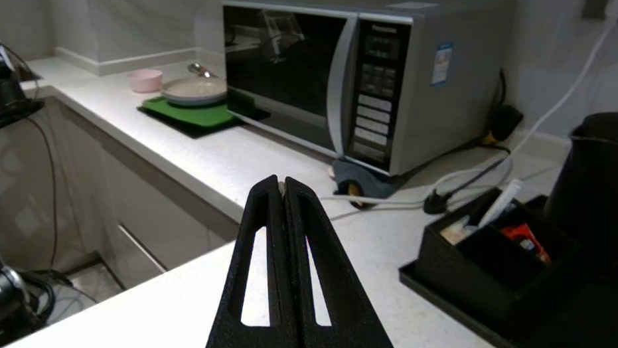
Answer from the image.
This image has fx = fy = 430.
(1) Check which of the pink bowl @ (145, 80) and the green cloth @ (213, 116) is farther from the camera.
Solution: the pink bowl
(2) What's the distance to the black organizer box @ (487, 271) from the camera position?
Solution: 52.0 cm
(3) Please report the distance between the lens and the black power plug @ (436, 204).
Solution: 68.7 cm
